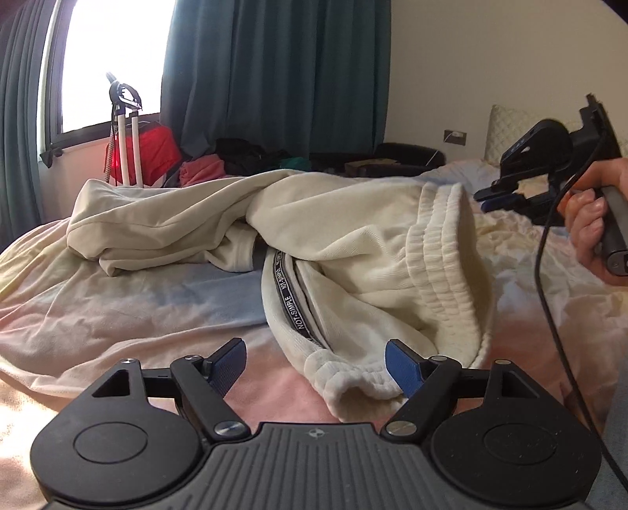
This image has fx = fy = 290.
Depth-wise, the spot at pixel (340,91) exceeds the spot at pixel (556,313) by 1447 millimetres.
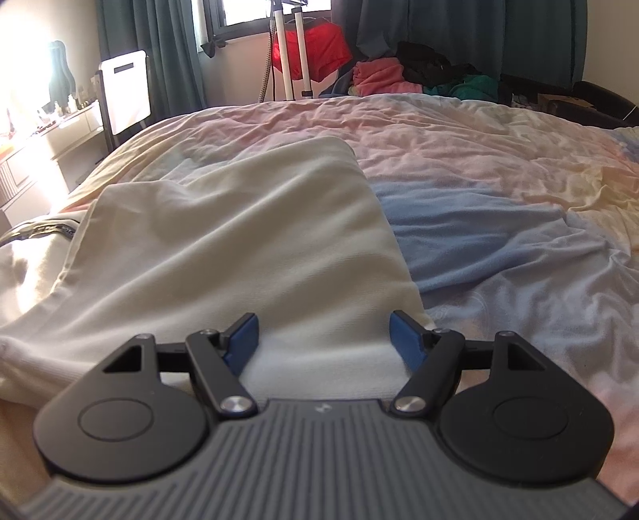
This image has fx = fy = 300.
Depth-wise, the spot at pixel (386,155) exceeds the spot at pixel (78,289) by 204 millimetres.
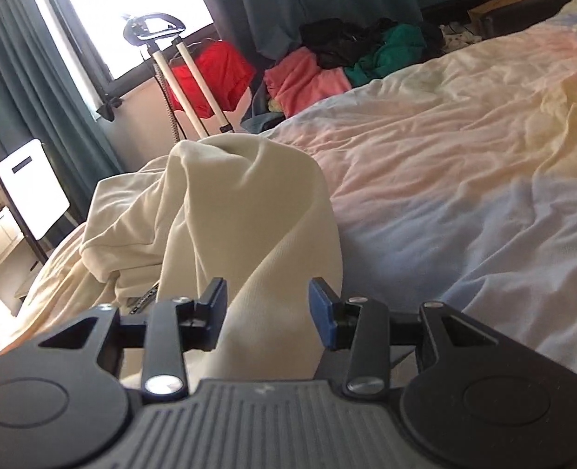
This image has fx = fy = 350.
Depth-wise, the spot at pixel (323,26) exceeds the spot at pixel (401,318) by 1235 millimetres.
